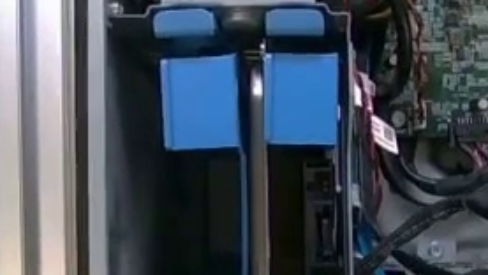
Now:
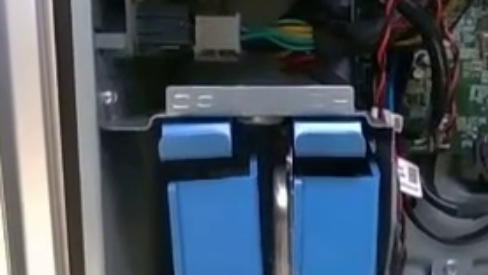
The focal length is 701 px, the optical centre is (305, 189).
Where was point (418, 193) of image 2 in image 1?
[394, 150]
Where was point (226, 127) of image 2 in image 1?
[210, 14]
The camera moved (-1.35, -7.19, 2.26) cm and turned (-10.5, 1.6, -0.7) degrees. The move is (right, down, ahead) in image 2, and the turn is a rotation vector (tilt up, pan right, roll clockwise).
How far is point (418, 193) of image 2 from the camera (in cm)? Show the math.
In image 1: (394, 150)
Lens distortion: small
Corrected for the turn = (394, 150) rotated by (10.5, -1.6, 0.7) degrees = (378, 20)
Disparity in y = 20 - 193 = -173 px
Pixels from centre = 20 - 189 = -169 px
Depth = (focal length * move down - pixels from centre * move ahead) / disparity = (701 * (-7.19) - (-169) * 2.26) / (-173) = (-5040.19 - (-381.94)) / (-173) = -4658.25 / (-173) = 26.9 cm
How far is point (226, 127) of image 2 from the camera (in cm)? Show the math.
In image 1: (210, 14)
Lens distortion: small
Corrected for the turn = (210, 14) rotated by (10.5, -1.6, 0.7) degrees = (186, -133)
Disparity in y = -133 - 127 = -260 px
Pixels from centre = -133 - 189 = -322 px
Depth = (focal length * move down - pixels from centre * move ahead) / disparity = (701 * (-7.19) - (-322) * 2.26) / (-260) = (-5040.19 - (-727.72)) / (-260) = -4312.47 / (-260) = 16.6 cm
